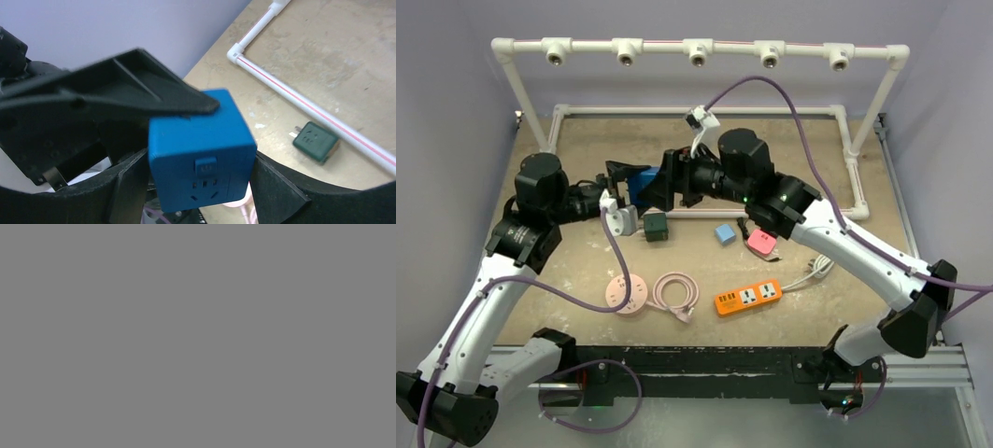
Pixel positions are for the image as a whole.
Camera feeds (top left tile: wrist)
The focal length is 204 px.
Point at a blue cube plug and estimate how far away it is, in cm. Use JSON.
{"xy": [186, 135], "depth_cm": 11.2}
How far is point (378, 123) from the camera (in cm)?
36.1
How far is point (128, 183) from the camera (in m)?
0.10
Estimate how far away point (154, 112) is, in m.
0.12
